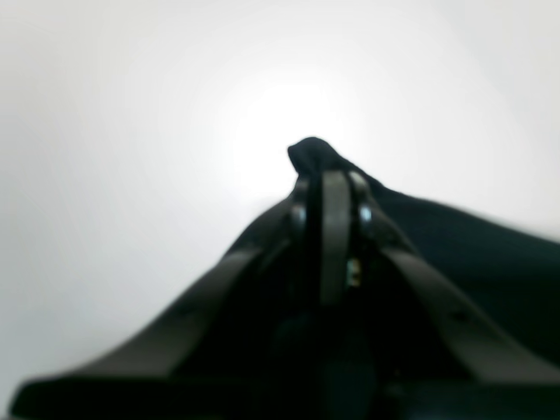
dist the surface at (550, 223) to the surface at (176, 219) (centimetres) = 24
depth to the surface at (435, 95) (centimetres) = 19
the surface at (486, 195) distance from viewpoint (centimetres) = 19
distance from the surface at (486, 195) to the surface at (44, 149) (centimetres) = 25
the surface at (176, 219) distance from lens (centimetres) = 17
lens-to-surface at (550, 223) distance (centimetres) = 19
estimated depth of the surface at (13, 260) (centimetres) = 17
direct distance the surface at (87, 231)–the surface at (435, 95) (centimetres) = 21
